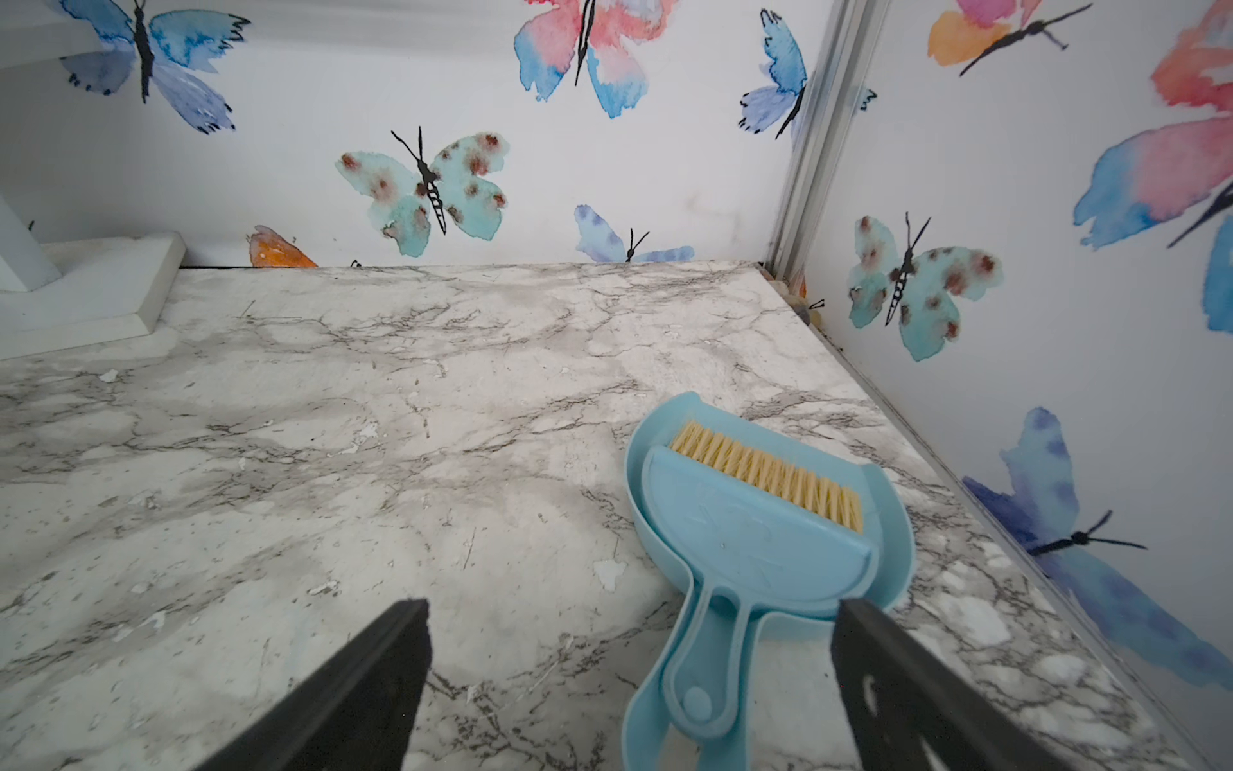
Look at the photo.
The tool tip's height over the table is 9.3 cm.
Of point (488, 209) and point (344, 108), point (488, 209) is lower.
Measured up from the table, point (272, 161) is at 7.2 cm.
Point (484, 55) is 15.3 cm above the table.
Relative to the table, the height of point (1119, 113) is 17.2 cm.
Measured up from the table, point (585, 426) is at 0.0 cm.
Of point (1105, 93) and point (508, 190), point (1105, 93) is higher.
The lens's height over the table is 19.2 cm.
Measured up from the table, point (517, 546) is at 0.0 cm.
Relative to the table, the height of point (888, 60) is 17.6 cm.
